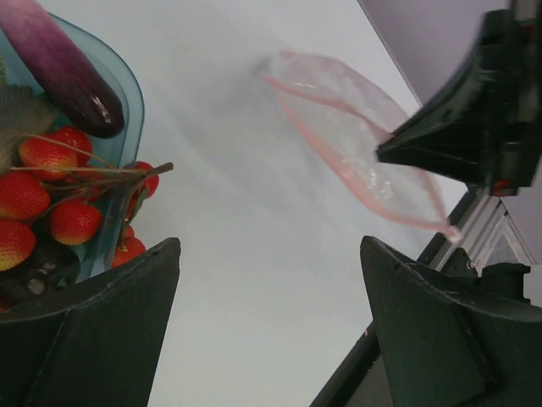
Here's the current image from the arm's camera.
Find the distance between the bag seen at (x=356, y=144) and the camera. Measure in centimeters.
Somewhere near 51.0cm.

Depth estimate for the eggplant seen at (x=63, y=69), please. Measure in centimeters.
That's 26.7cm.

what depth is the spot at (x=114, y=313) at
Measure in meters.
Roughly 0.088m.

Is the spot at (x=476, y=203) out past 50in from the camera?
Nope.

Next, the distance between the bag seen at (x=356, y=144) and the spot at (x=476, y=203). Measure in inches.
Roughly 14.2in.

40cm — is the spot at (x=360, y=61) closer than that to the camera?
Nope.

